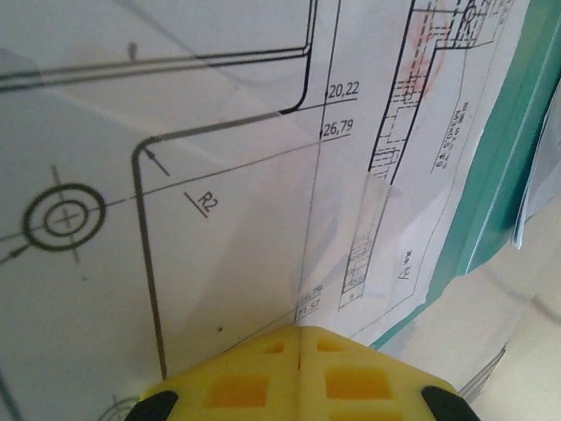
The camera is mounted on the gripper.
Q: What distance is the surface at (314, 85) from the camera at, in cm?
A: I'd estimate 6.0 cm.
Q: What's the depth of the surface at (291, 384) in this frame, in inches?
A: It's roughly 2.6 in from the lens.
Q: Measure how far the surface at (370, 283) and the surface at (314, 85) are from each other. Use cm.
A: ~6.7 cm
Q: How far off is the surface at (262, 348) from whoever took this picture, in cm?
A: That's 8.1 cm.
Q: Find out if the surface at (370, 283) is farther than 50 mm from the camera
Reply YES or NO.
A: YES.
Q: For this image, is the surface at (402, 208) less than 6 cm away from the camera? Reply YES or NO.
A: NO.
